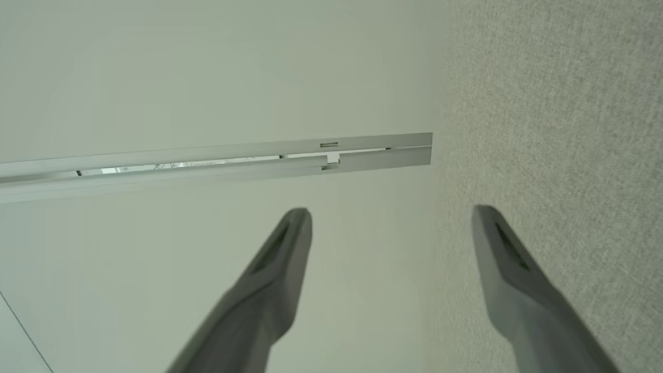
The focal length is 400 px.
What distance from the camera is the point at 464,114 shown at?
29.7cm

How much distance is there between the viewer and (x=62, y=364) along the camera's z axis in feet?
3.458

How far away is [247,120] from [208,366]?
744mm

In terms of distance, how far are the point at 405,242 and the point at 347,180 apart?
21.8 centimetres

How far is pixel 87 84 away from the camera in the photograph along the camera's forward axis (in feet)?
2.424

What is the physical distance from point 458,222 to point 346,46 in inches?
19.11

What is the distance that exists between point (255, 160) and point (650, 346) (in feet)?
2.434

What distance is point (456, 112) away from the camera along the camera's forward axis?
31.4cm

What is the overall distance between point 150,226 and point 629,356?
871 mm

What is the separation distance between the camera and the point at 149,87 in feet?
2.446

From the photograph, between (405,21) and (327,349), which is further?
(327,349)

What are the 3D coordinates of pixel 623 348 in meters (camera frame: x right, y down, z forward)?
(0.112, 0.063, 0.141)

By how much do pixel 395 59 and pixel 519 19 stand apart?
0.543 meters

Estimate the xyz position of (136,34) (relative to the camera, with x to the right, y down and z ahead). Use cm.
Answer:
(-32.3, -25.4, 70.0)

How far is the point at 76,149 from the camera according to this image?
799 mm

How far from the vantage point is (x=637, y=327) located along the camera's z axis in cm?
13.3

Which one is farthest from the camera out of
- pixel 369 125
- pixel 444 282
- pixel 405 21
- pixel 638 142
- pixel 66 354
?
pixel 66 354

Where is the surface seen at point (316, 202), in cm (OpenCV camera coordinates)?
(-3.0, 3.5, 86.7)

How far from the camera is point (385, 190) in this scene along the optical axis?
2.833 feet

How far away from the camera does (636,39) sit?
12.4 cm

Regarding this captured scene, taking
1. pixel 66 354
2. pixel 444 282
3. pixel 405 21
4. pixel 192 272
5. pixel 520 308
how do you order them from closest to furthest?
pixel 520 308
pixel 444 282
pixel 405 21
pixel 192 272
pixel 66 354

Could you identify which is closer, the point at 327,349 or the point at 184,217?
the point at 184,217
